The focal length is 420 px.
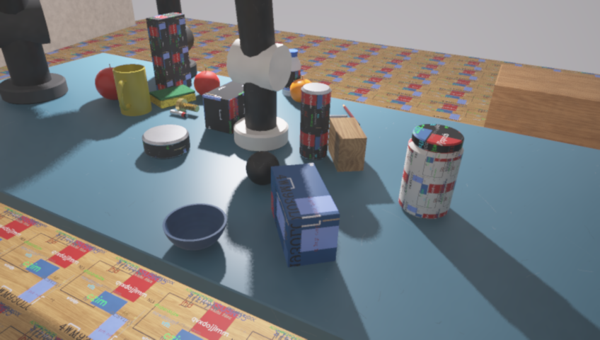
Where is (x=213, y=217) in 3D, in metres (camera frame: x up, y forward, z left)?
(-0.067, 0.587, 0.122)

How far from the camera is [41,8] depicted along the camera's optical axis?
92.8 centimetres

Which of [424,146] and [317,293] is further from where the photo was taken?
[424,146]

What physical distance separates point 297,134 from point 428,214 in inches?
13.80

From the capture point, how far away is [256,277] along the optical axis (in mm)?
513

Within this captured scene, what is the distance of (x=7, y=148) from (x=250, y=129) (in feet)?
1.505

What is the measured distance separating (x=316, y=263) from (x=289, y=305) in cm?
7.7

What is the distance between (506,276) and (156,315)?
4.319ft

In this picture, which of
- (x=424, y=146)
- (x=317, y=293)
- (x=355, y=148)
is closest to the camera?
(x=317, y=293)

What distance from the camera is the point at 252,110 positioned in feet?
2.562

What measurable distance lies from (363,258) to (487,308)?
0.154 metres

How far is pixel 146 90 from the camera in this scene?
931 millimetres

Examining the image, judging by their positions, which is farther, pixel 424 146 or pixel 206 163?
pixel 206 163

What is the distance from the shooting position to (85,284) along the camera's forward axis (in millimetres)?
1631

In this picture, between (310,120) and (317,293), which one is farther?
(310,120)

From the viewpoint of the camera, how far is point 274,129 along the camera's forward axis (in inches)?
31.84

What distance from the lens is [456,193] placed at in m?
0.690

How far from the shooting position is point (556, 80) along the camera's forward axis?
1.553 m

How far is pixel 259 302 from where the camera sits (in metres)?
0.481

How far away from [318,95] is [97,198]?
39.1 cm

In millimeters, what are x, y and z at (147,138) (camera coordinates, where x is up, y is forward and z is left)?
(57, 759, 278)

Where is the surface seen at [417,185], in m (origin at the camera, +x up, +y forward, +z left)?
(-0.023, 0.600, -0.170)

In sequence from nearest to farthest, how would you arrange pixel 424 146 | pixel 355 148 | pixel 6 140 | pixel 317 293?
pixel 317 293, pixel 424 146, pixel 355 148, pixel 6 140
